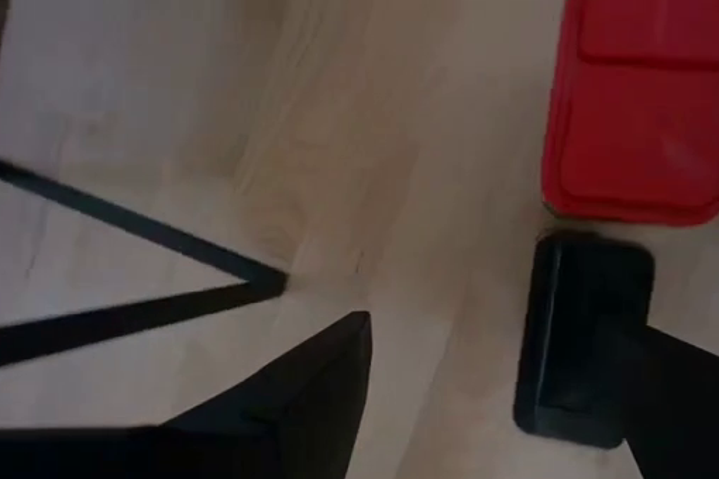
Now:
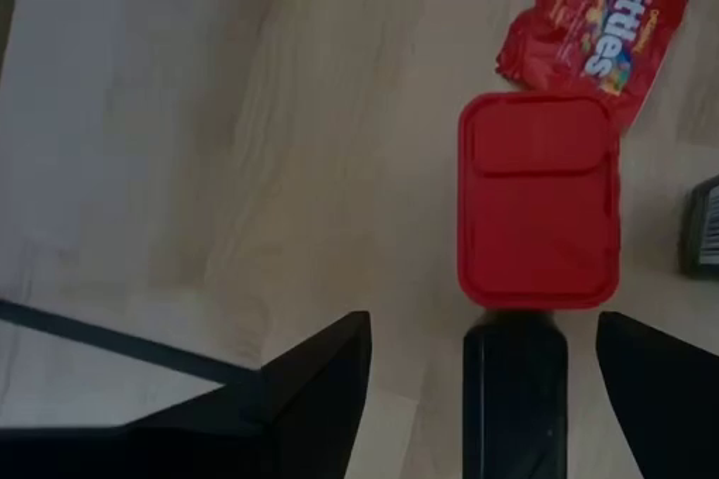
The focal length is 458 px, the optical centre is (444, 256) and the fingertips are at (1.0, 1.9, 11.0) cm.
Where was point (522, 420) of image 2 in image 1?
[592, 342]
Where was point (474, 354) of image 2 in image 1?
[547, 264]
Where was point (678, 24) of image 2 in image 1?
out of view
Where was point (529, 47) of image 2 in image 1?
out of view
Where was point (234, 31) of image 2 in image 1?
out of view
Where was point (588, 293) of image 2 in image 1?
[696, 207]
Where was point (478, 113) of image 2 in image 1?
out of view
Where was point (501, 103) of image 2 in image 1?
out of view
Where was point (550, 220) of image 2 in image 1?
[662, 119]
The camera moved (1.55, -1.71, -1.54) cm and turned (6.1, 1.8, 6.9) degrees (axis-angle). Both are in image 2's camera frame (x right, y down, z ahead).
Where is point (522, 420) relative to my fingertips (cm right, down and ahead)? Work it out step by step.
In image 1: (592, 342)
Lens distortion: small
With the camera's turn undone = (592, 342) rotated by (-6.1, -1.8, -6.9) degrees = (592, 374)
Disparity in x = 592 - 522 = 70 px
Pixels from centre = 592 - 444 = 148 px
Depth = (focal length * move right - pixels from centre * move ahead) / disparity = (458 * 1.55 - 148 * (-1.54)) / 70 = (709.9 - (-227.92)) / 70 = 937.82 / 70 = 13.4 cm
Right of the camera = (x - centre x) * depth / focal length = (522 - 444) * 13.4 / 458 = 2.3 cm
Down from the camera = (y - centre y) * depth / focal length = (420 - 256) * 13.4 / 458 = 4.8 cm
Offset = (right, down, depth) - fingertips = (2.3, 4.8, 13.4) - (1.0, 1.9, 11.0) = (1.3, 2.9, 2.4) cm
Between the fingers? no
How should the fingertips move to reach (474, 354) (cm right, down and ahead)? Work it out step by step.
In image 1: (547, 264)
Lens distortion: small
With the camera's turn undone = (547, 264) rotated by (-6.1, -1.8, -6.9) degrees = (536, 301)
Disparity in x = 536 - 474 = 62 px
Pixels from centre = 536 - 444 = 92 px
Depth = (focal length * move right - pixels from centre * move ahead) / disparity = (458 * 1.55 - 92 * (-1.54)) / 62 = (709.9 - (-141.68)) / 62 = 851.58 / 62 = 13.7 cm
Right of the camera = (x - centre x) * depth / focal length = (474 - 444) * 13.7 / 458 = 0.9 cm
Down from the camera = (y - centre y) * depth / focal length = (354 - 256) * 13.7 / 458 = 2.9 cm
Offset = (right, down, depth) - fingertips = (0.9, 2.9, 13.7) - (1.0, 1.9, 11.0) = (-0.1, 1.0, 2.7) cm
Between the fingers? no
